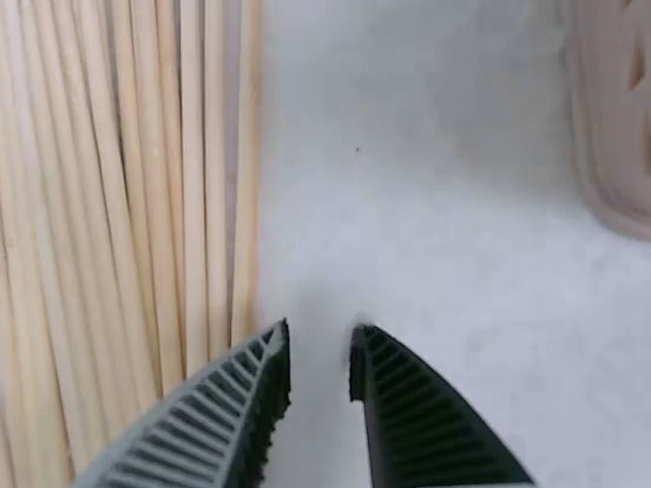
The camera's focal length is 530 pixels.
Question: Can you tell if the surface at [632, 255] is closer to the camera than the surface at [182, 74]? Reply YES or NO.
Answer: YES

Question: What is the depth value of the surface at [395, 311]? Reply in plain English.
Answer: That's 14.7 centimeters.

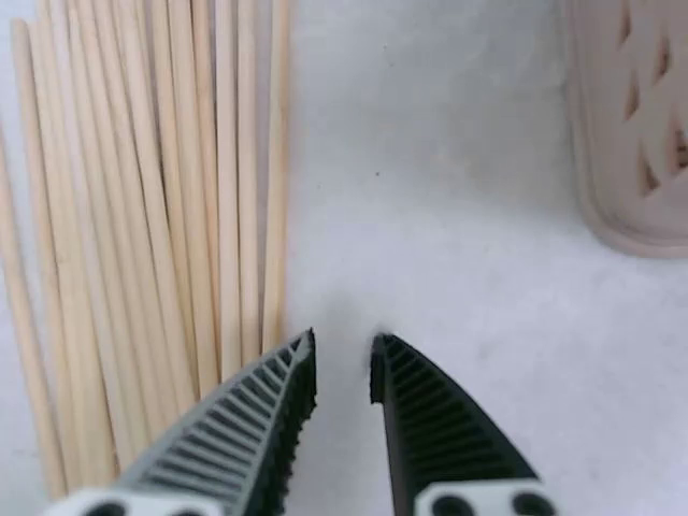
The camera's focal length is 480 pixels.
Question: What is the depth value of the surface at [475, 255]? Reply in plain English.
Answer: That's 13.8 centimeters.

